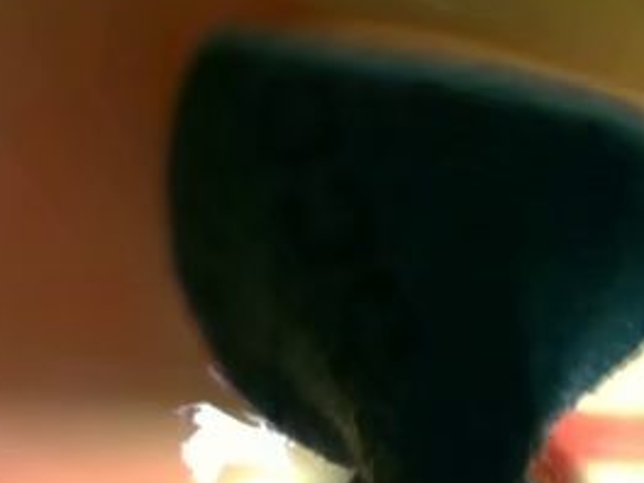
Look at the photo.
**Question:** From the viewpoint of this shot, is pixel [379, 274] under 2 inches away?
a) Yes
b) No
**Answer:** b

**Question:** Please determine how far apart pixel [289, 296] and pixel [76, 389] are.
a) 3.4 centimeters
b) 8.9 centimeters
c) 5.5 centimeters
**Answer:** a

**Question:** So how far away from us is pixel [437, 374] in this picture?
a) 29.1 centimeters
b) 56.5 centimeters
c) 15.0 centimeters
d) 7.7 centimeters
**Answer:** d

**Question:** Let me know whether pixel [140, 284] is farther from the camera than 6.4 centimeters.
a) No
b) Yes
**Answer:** b

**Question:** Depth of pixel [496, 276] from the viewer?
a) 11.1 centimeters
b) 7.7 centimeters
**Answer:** b

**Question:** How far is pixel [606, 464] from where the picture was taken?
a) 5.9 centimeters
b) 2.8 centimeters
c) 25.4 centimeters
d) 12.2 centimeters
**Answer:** d

